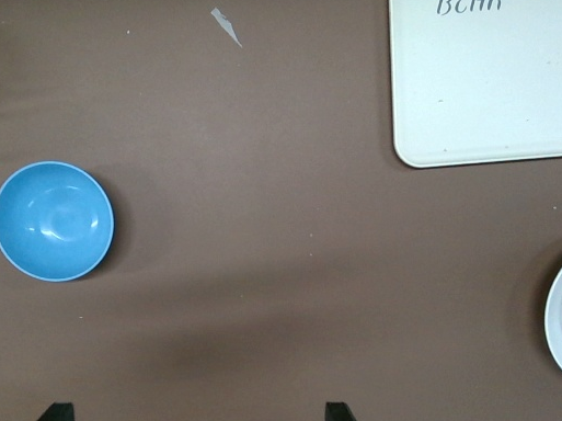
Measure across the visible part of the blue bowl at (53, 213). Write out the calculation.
Physical span ~ 13.5 cm
Edges: (53, 161), (53, 281)
Span in pixels = 281 - 161 = 120 px
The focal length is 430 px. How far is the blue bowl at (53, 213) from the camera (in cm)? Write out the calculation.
Distance from the camera = focal length * physical span / span in pixels = 430 * 13.5 / 120 = 48.4 cm
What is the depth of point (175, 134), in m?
0.51
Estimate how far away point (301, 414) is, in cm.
56.3
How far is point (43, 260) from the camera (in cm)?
49.9
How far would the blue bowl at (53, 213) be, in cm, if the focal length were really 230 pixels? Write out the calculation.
Distance from the camera = focal length * physical span / span in pixels = 230 * 13.5 / 120 = 25.9 cm
